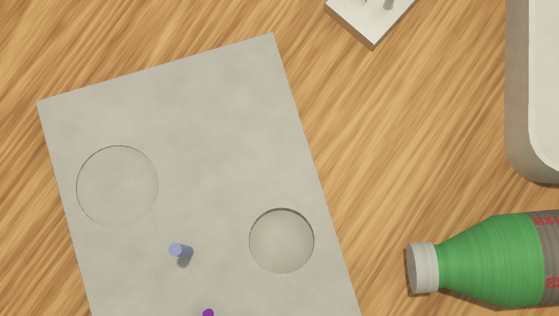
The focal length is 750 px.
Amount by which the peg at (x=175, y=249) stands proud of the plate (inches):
2.3 in
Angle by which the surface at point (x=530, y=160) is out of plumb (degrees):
0°
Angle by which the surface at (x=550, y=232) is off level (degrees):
30°
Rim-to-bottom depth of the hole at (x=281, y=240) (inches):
0.4 in
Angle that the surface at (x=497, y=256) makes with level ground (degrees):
24°
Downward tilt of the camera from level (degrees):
82°
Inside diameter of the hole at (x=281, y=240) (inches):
1.6 in
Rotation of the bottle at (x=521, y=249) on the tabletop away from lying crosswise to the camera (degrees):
5°
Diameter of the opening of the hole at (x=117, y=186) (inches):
2.1 in
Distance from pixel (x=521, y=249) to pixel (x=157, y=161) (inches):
8.8 in
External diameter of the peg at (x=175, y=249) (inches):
0.3 in
